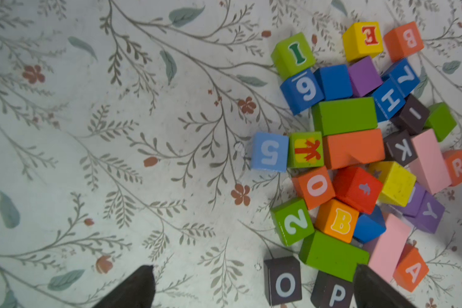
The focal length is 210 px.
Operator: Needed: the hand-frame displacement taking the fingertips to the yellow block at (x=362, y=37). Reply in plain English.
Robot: 100mm to the right, 97mm up and 165mm forward to reach the yellow block at (x=362, y=37).
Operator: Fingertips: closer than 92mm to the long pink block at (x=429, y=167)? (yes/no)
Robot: no
